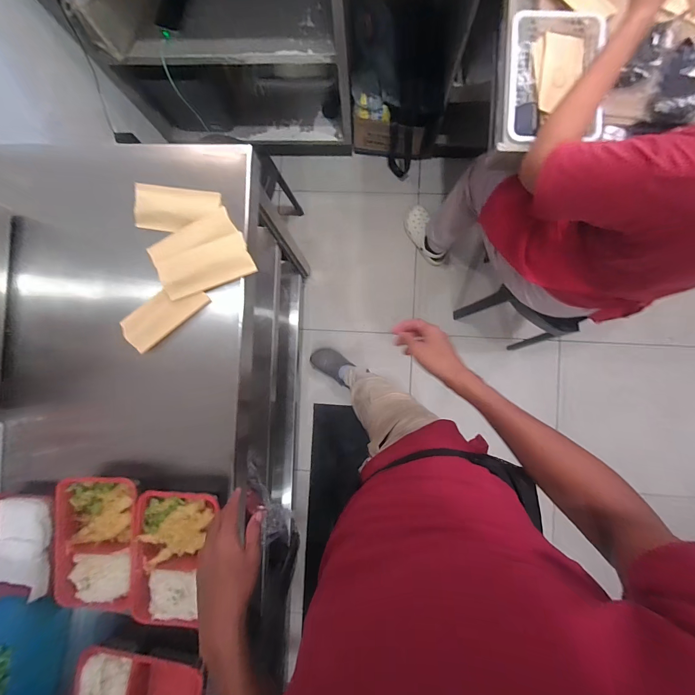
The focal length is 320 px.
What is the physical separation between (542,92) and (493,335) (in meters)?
0.842

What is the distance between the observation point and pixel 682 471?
1.191 m

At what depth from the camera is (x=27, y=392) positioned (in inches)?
24.41

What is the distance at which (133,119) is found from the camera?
1138 millimetres

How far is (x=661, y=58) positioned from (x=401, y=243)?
33.34 inches

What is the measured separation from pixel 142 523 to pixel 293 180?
1.301 m

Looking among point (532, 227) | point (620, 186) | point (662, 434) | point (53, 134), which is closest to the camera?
point (620, 186)

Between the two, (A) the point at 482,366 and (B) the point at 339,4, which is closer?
(B) the point at 339,4

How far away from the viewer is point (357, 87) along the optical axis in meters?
1.093

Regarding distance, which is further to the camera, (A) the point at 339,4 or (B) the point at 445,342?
(A) the point at 339,4

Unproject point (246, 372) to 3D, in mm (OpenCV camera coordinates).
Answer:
(-195, 48, 616)

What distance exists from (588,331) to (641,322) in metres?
0.195

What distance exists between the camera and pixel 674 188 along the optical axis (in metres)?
0.395

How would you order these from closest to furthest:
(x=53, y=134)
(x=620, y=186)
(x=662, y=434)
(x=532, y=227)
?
1. (x=620, y=186)
2. (x=532, y=227)
3. (x=53, y=134)
4. (x=662, y=434)

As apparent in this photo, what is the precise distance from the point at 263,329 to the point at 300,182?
0.812 metres

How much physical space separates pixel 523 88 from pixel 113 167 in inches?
46.52

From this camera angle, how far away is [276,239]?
2.905 ft

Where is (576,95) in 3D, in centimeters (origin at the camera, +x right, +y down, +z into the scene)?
(38.4, -42.3, 53.6)

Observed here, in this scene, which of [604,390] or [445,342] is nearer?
[445,342]

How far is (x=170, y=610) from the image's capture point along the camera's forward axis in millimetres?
532

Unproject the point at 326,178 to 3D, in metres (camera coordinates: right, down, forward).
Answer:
(-0.091, -0.718, 1.356)

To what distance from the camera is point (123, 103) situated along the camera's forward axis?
108.7cm

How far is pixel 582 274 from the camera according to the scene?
61.4cm
